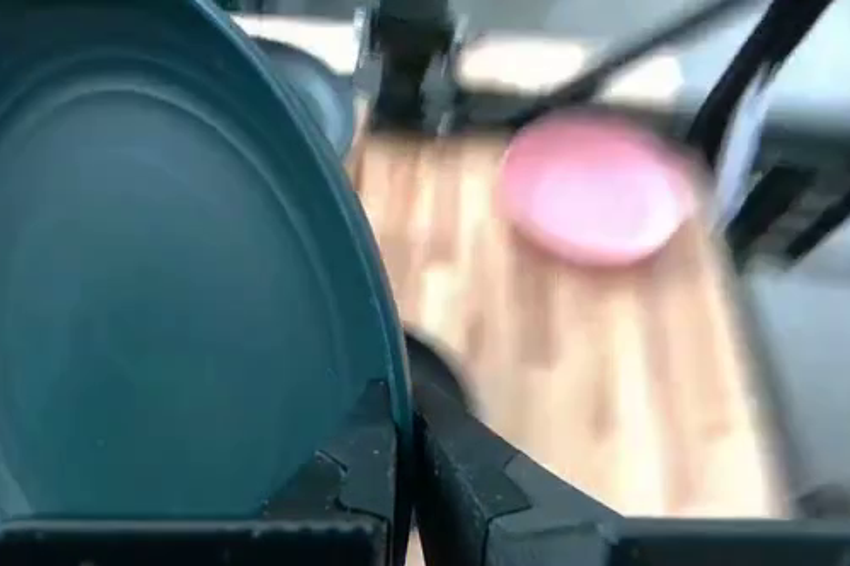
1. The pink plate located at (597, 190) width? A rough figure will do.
Approx. 218 millimetres
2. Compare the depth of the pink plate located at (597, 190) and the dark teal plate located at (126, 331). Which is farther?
The pink plate
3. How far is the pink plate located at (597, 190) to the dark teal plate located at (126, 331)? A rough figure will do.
Approx. 614 millimetres
